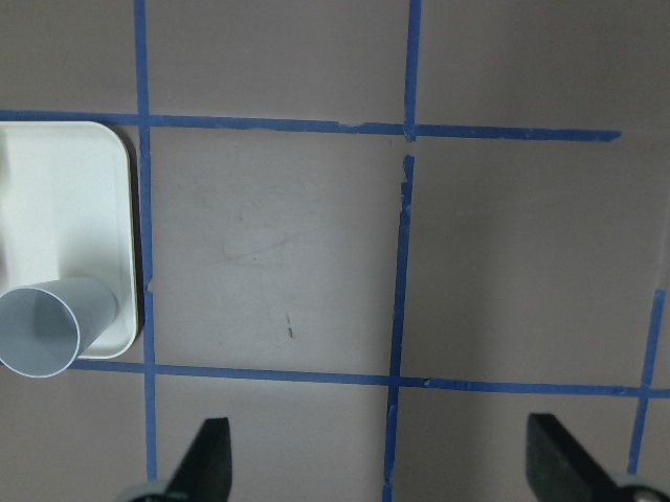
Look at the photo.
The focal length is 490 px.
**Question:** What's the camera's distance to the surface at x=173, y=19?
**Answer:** Approx. 42.2 cm

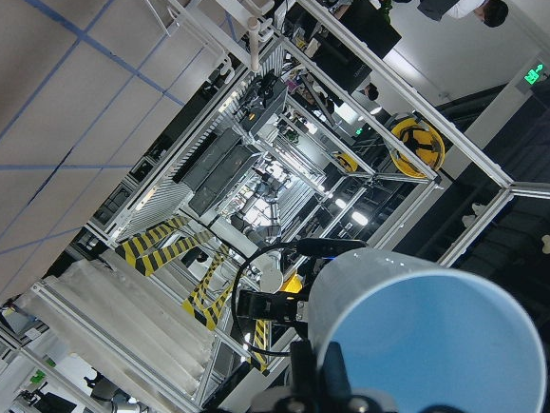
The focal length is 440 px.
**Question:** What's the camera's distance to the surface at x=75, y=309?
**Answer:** Approx. 136.5 cm

